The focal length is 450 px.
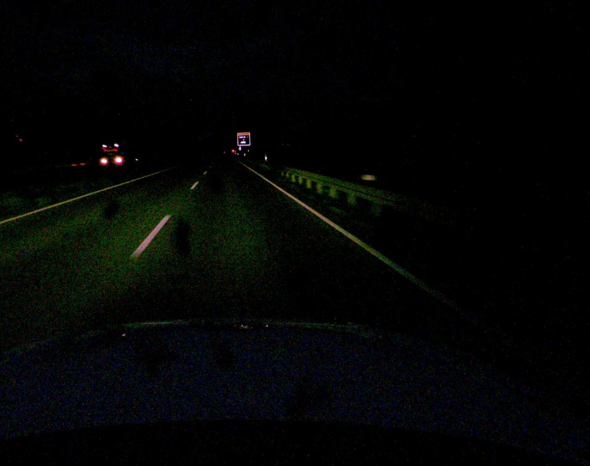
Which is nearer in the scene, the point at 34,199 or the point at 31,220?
the point at 31,220

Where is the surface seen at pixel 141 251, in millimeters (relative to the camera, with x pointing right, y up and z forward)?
(-2372, -310, 6825)

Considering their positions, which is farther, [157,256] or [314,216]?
[314,216]

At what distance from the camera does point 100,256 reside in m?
6.39

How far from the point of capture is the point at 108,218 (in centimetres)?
992

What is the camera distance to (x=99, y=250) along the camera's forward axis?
22.4 feet

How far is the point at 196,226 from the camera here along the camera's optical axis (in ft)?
29.9

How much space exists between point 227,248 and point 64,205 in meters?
7.47

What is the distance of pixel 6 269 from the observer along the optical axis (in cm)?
550

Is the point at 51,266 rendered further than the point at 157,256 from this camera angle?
No

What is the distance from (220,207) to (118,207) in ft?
9.33

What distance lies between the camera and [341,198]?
1413cm

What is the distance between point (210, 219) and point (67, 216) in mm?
3519

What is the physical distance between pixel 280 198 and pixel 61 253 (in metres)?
8.75

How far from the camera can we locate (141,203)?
12875mm

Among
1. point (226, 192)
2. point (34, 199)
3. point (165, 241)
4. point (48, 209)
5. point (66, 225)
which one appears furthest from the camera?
point (226, 192)

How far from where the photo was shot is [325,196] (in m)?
15.5

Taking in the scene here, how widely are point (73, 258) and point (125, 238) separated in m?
1.52

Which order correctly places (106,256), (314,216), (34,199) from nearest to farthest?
(106,256), (314,216), (34,199)

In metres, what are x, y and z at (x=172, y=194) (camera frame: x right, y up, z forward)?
(-4.38, 1.29, 15.61)

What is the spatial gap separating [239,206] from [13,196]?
6770mm

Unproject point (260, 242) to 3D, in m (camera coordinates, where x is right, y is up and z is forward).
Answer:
(-0.59, -0.15, 7.63)

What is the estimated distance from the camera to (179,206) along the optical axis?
12.3 metres
